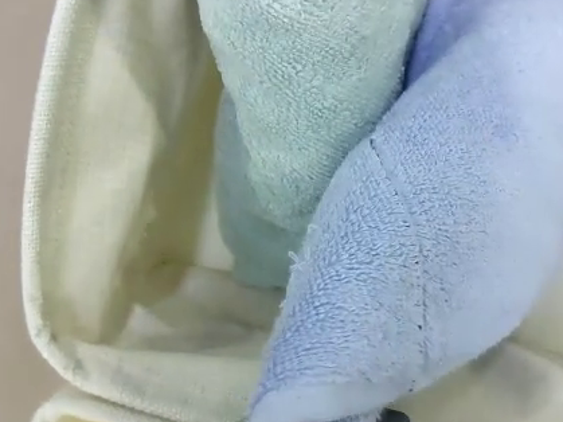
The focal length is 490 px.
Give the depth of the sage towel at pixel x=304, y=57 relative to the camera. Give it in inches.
approx. 5.3 in
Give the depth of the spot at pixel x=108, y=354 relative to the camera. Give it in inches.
approx. 6.0 in
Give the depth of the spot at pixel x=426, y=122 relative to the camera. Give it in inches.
approx. 4.2 in
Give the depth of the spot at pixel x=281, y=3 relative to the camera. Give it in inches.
approx. 4.8 in
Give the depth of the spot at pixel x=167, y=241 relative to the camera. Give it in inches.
approx. 9.5 in
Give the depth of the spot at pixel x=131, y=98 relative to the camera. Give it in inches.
approx. 6.5 in
